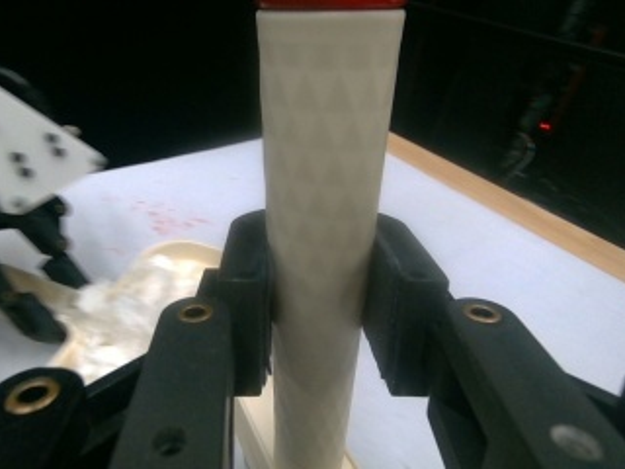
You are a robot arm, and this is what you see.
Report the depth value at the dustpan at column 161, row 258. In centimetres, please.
29.6 centimetres.
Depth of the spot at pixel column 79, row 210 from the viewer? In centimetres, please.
Somewhere near 36.1 centimetres.
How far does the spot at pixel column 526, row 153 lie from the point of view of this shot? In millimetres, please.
Maybe 1771 millimetres.
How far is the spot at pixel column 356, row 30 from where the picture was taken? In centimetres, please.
Depth: 6.1 centimetres.
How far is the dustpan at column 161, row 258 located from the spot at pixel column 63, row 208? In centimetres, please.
That's roughly 7.2 centimetres.
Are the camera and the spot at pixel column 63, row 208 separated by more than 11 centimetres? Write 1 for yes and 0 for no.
1
